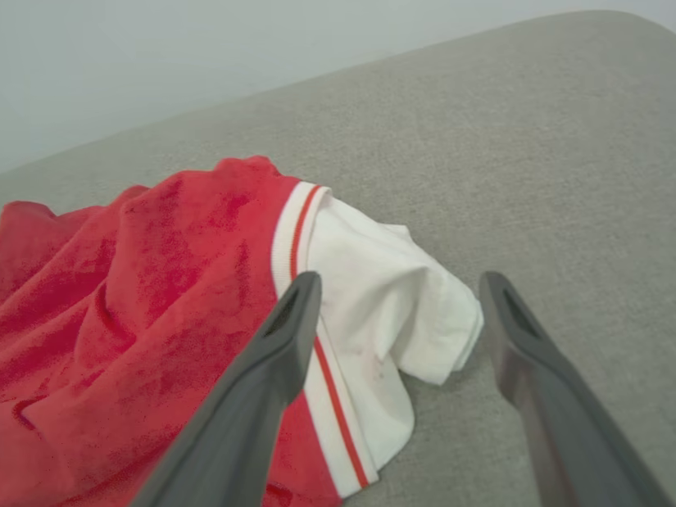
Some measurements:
When you look at this picture and think about how far things are from the camera, which would you say is nearer, the spot at (524, 94) or the spot at (238, 254)? Reply in plain English. -> The spot at (238, 254) is the nearer one.
When you look at this picture and think about how far things are from the camera, which would you say is nearer, the spot at (515, 42) or the spot at (560, 73)? Reply in plain English. -> The spot at (560, 73) is the nearer one.
When you look at this picture and think about how far things are from the camera, which would you say is nearer, the spot at (176, 361) or the spot at (252, 418)? Reply in plain English. -> The spot at (252, 418) is the nearer one.
